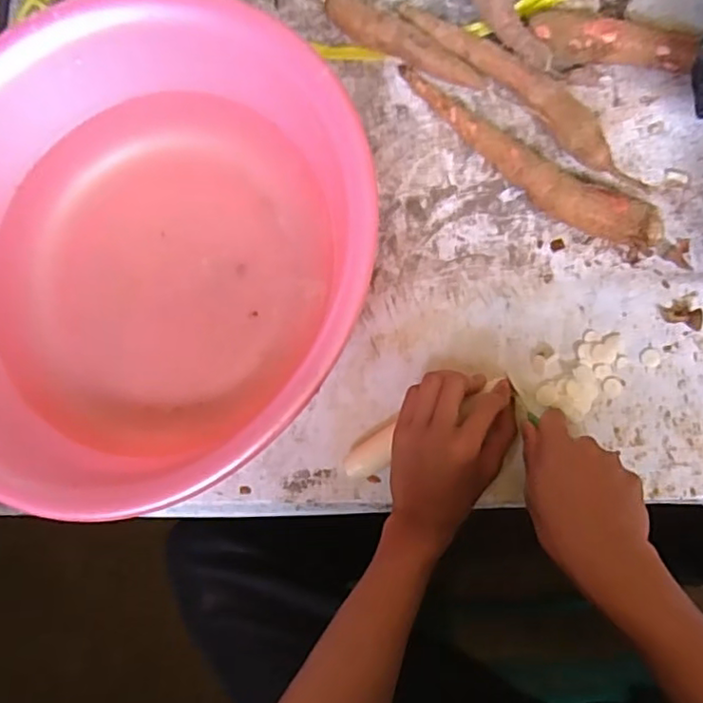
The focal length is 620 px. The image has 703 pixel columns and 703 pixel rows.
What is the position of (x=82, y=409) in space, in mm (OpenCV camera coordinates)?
(-243, 58, 579)

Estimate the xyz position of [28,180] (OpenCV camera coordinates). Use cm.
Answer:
(-30.3, -15.4, 64.3)

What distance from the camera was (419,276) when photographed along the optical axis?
1.848 feet

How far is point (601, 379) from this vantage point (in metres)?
0.497

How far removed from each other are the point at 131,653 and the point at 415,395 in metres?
1.019

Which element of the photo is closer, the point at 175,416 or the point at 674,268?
the point at 674,268

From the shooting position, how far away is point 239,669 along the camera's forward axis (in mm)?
581

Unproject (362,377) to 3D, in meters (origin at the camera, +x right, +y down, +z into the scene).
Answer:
(0.011, 0.027, 0.549)

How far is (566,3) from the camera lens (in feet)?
1.969

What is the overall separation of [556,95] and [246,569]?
0.520 m

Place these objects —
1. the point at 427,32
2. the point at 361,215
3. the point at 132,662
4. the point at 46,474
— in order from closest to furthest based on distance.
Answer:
1. the point at 361,215
2. the point at 46,474
3. the point at 427,32
4. the point at 132,662

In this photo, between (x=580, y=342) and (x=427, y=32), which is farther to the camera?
(x=427, y=32)

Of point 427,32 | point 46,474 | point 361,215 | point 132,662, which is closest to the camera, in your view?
point 361,215

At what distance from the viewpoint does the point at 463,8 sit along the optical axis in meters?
0.619

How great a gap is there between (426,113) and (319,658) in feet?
1.581

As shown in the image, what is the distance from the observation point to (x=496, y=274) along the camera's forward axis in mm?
546

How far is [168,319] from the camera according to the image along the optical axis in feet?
1.955

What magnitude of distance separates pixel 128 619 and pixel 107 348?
84.6cm

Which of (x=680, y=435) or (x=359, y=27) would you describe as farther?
(x=359, y=27)

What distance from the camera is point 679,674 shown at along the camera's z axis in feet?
1.041

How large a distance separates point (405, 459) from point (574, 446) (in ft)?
0.425

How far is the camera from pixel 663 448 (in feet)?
1.559

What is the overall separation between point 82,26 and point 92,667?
3.551ft
